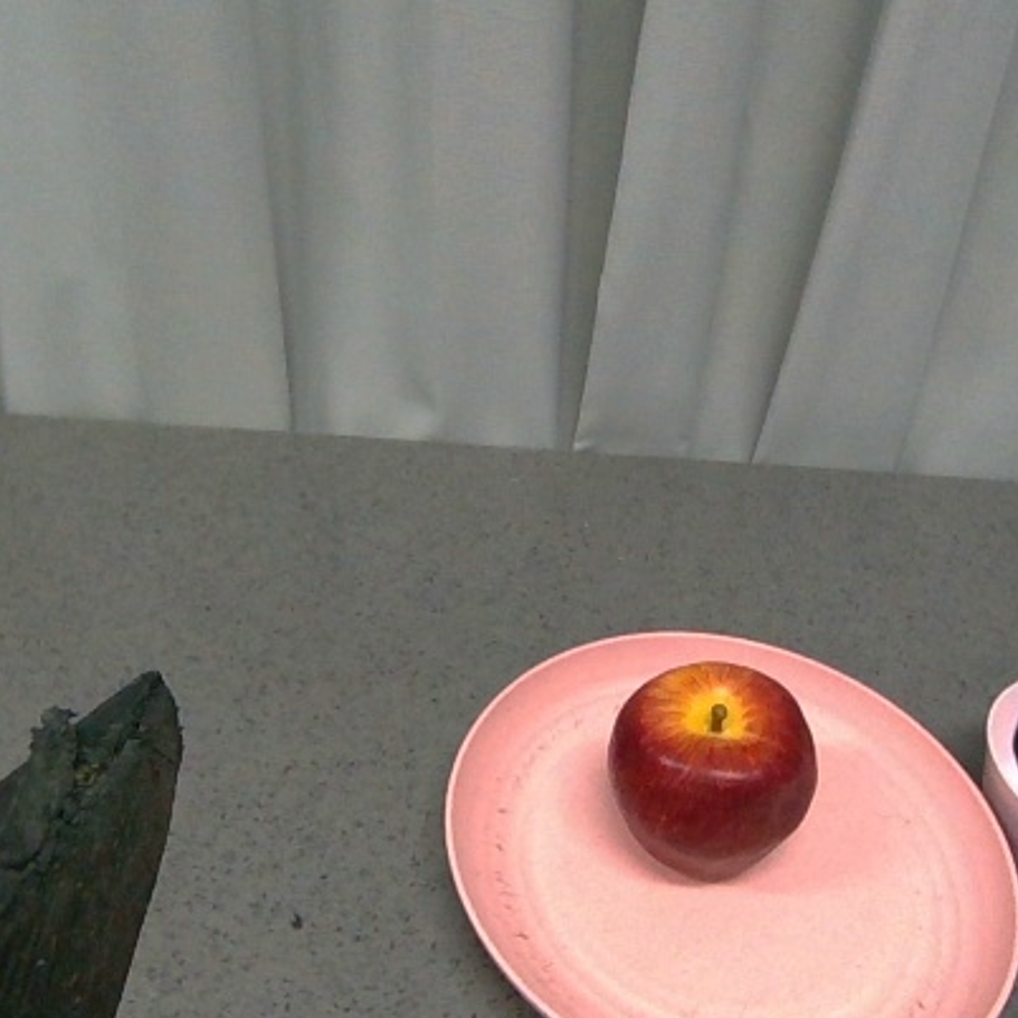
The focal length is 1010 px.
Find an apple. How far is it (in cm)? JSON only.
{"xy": [712, 758], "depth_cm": 37.3}
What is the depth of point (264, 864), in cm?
40.9
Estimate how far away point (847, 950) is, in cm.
38.5
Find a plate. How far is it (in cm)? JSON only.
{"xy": [826, 981], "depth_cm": 37.4}
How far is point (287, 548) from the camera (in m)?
0.596
